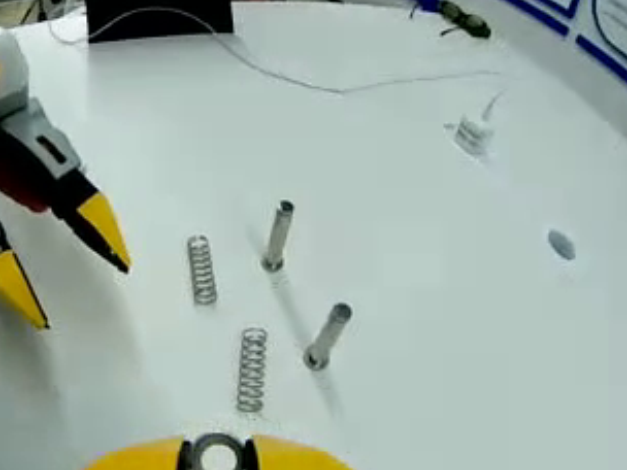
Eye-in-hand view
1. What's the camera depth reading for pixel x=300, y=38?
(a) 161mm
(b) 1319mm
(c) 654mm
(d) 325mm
(c) 654mm
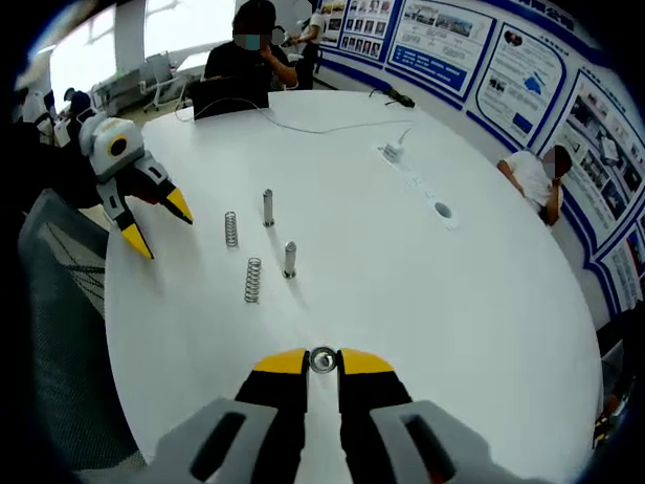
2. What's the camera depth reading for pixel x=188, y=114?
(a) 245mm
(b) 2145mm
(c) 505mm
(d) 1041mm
(c) 505mm
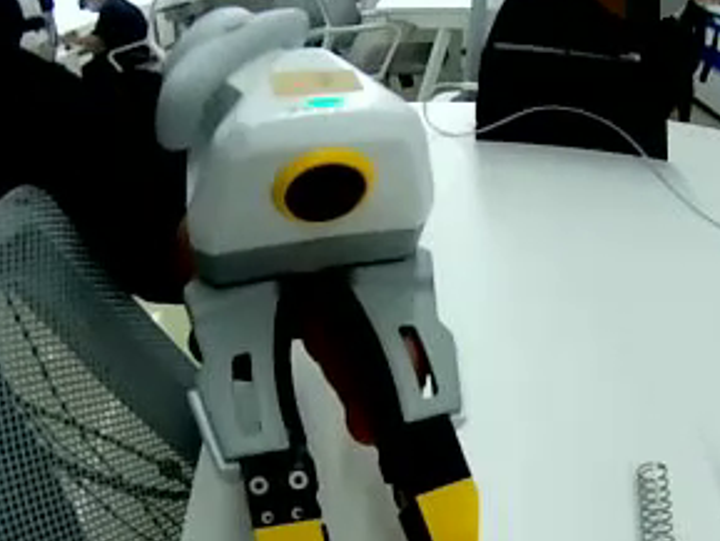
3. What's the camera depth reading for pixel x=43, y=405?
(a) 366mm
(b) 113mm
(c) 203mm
(c) 203mm
